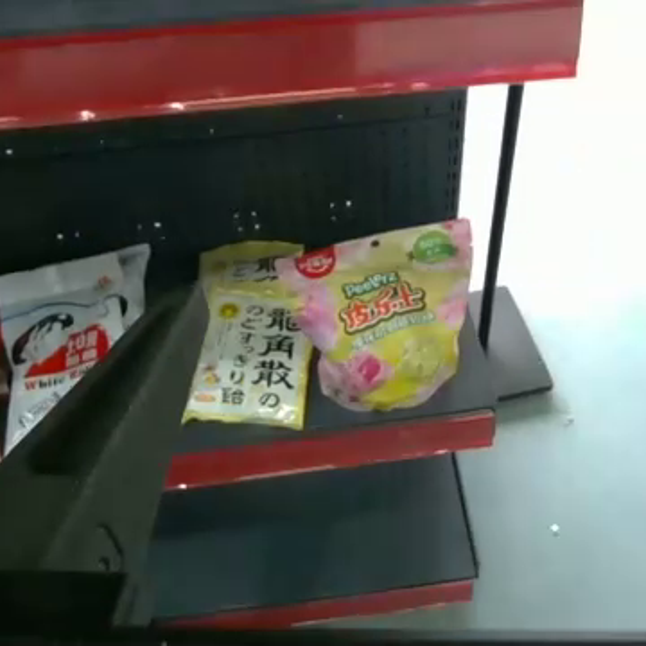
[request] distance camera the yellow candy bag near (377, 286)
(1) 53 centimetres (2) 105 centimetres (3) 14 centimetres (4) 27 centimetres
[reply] (1)
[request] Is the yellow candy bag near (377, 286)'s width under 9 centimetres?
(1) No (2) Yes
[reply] (1)
